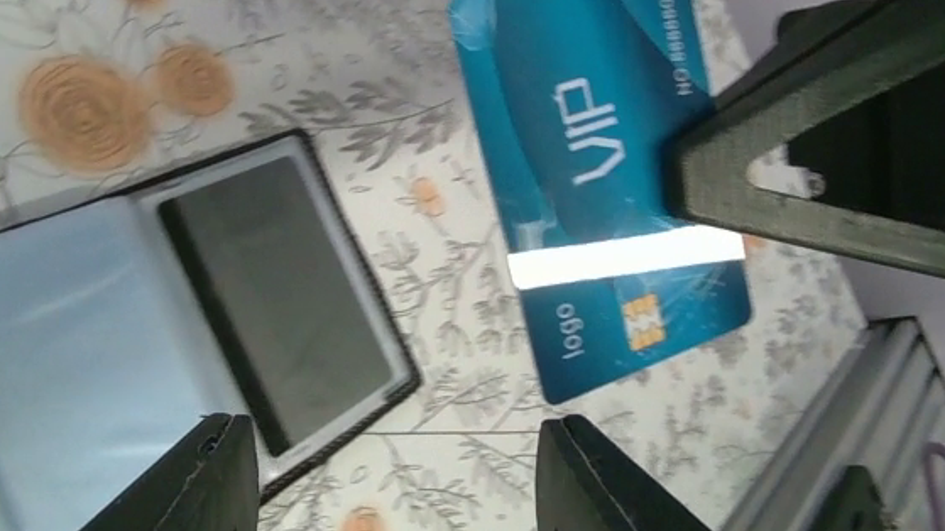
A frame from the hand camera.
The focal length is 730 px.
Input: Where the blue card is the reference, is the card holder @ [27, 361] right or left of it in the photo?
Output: left
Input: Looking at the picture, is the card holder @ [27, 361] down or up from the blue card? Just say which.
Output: down
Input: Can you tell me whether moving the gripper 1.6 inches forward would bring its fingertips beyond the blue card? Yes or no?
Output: no
